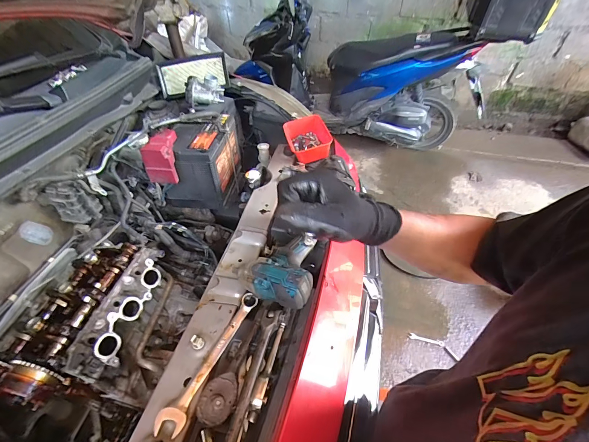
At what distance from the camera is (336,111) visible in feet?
7.20

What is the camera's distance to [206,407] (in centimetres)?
39.0

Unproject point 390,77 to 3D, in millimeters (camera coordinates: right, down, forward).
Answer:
(564, -842, 1768)

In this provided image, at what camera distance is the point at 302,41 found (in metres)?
2.01

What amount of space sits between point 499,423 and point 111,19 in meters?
1.29

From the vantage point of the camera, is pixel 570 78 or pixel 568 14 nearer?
pixel 568 14

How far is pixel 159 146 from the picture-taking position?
30.22 inches

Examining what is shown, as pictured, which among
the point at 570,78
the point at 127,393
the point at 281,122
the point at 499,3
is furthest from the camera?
the point at 570,78

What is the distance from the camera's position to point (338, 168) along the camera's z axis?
0.79 meters

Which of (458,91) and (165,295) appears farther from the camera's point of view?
(458,91)

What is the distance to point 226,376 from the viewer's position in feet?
1.39

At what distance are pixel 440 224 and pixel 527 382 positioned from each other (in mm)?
212

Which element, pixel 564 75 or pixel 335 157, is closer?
pixel 335 157

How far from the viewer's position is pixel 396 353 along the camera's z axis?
52.60 inches

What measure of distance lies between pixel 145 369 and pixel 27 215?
1.681ft

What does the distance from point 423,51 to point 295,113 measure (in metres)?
1.08

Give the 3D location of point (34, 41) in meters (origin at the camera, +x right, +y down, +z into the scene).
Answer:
(-1.177, -0.813, 1.367)

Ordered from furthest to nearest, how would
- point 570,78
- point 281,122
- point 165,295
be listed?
point 570,78 → point 281,122 → point 165,295

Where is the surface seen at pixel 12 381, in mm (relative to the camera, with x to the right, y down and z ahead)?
(-462, 262, 494)

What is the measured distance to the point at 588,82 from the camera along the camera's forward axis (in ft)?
6.57

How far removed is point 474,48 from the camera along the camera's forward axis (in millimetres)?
1543

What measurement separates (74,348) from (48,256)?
42.3 centimetres

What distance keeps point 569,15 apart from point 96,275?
2.53m
